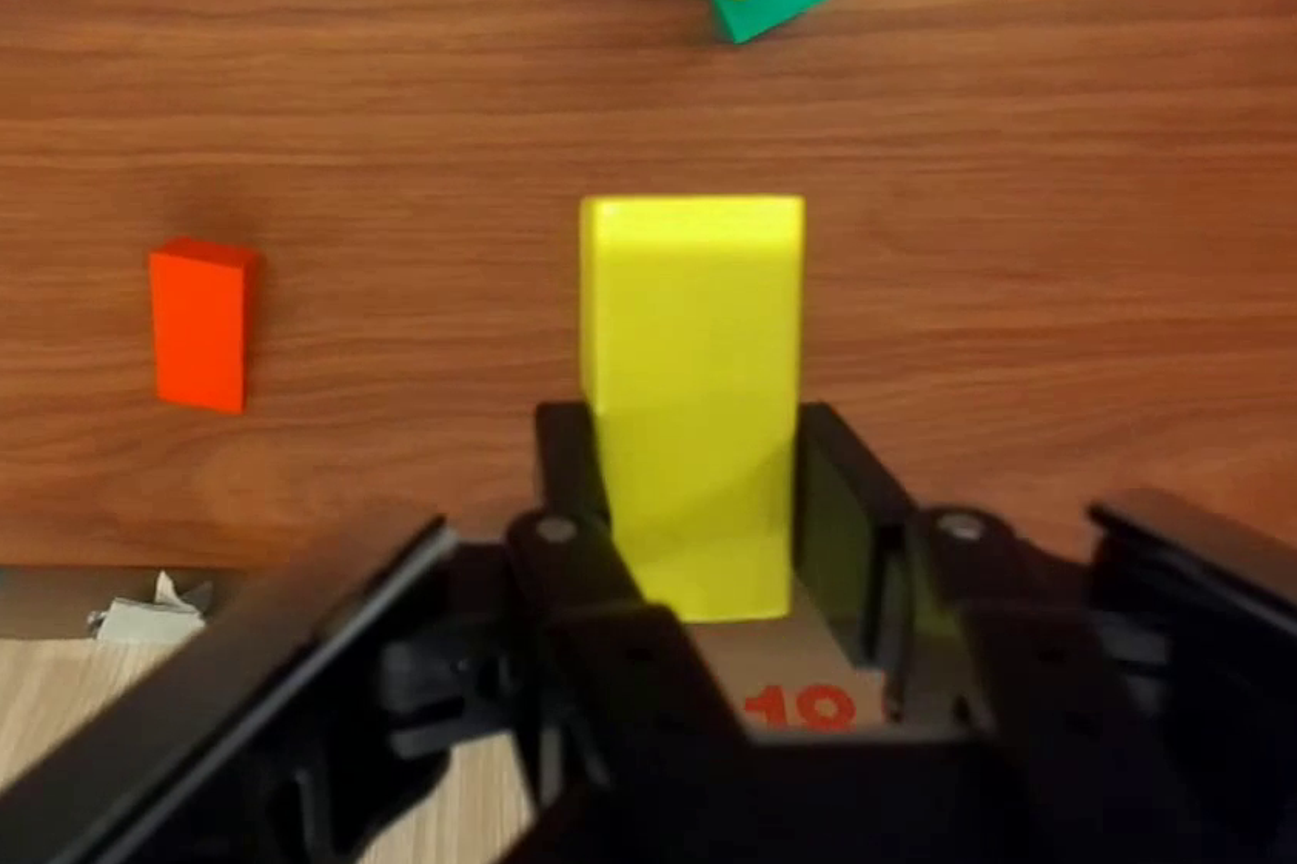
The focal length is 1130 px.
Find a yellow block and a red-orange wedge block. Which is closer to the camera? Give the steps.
Yellow block: pixel (693, 401), depth ≈ 16.1 cm
Red-orange wedge block: pixel (201, 325), depth ≈ 36.8 cm
Compare the depths: 16.1 < 36.8
Closer: yellow block
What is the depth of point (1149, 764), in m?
0.083
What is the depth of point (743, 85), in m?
0.351
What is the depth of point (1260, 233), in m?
0.355
